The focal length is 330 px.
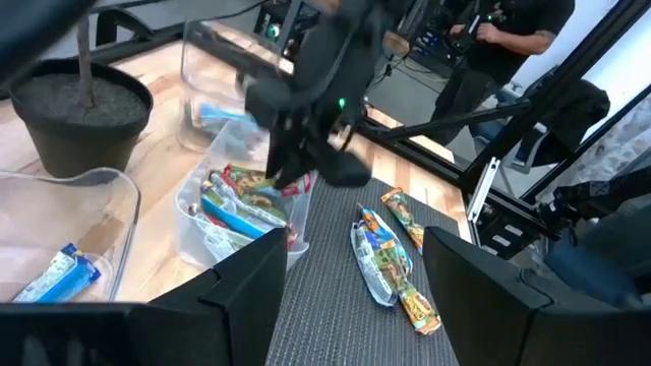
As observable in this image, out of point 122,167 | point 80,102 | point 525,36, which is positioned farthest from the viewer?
point 525,36

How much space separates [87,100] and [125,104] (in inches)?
1.38

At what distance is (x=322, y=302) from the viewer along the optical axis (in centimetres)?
39.7

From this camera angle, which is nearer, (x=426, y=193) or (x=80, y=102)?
(x=80, y=102)

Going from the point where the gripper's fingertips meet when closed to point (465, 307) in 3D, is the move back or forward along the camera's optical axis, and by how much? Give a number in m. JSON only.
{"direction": "back", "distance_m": 0.030}

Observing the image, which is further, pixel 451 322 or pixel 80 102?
pixel 80 102

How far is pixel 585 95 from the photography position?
2218mm

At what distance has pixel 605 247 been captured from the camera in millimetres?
1912

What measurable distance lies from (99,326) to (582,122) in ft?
9.394

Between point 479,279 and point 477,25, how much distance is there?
244.3 cm

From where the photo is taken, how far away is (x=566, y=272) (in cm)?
167.0

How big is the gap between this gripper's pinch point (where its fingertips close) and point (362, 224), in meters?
0.388

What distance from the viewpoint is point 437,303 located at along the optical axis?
0.095m

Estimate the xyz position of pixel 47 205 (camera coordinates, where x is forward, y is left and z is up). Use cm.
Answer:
(33.4, 28.7, -2.0)

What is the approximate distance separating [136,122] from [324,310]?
29.2 cm

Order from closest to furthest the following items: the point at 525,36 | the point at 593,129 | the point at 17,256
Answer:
the point at 17,256 < the point at 525,36 < the point at 593,129

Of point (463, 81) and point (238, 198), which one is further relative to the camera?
point (463, 81)

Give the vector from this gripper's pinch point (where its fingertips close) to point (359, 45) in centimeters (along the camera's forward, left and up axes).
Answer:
(15.0, -1.5, 13.1)

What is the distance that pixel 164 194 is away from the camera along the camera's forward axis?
1.338ft

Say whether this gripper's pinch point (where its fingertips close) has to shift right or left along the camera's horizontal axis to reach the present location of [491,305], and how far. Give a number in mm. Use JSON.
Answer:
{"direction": "right", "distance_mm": 25}

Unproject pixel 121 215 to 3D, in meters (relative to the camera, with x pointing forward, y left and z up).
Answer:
(0.363, 0.229, -0.032)

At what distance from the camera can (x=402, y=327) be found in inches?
16.59

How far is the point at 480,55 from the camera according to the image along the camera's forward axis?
2123 mm

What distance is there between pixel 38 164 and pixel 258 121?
0.848 ft

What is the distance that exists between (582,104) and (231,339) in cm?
281.0

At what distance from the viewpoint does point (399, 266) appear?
18.42 inches

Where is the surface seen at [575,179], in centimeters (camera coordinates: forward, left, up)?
(255.8, -194.1, 5.5)
